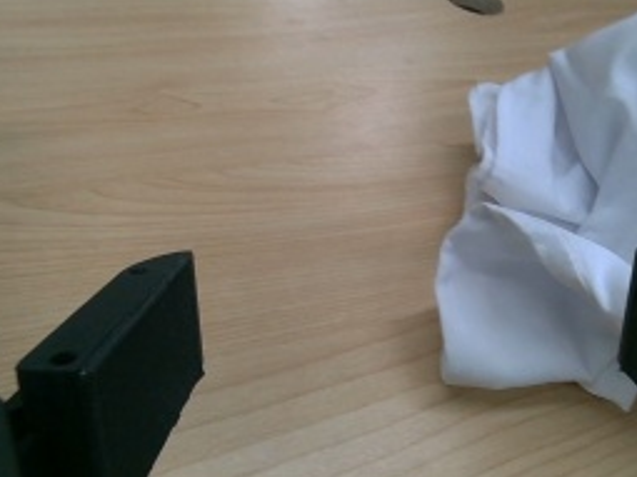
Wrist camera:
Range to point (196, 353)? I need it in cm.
9.7 cm.
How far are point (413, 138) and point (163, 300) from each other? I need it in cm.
22.6 cm.
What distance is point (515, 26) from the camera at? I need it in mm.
397 mm.
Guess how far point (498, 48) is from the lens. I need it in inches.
14.6 in.
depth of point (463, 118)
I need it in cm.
30.7 cm.
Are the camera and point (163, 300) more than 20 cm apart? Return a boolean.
False
